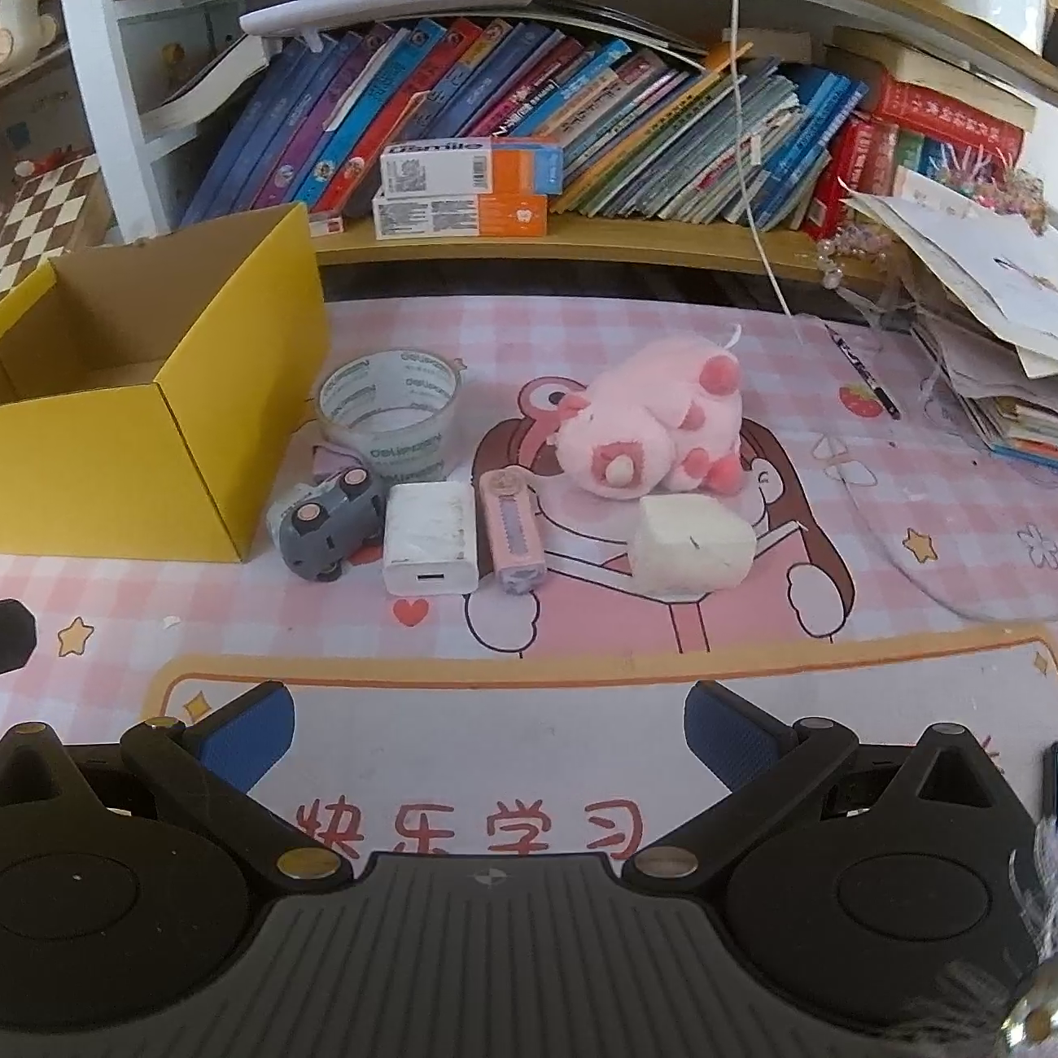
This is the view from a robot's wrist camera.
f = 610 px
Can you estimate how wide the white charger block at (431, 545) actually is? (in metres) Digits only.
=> 0.04
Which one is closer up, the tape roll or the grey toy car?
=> grey toy car
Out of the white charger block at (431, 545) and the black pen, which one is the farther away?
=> black pen
